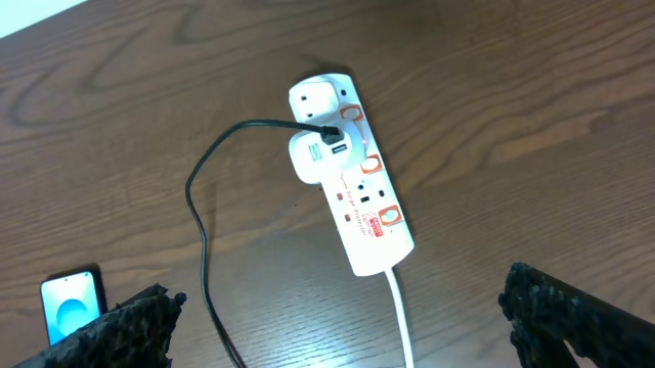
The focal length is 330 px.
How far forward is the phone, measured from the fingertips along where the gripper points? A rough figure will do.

approximately 22 cm

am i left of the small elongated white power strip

yes

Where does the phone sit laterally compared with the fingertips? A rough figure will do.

left: 29 cm

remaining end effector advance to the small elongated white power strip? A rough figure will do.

approximately 21 cm

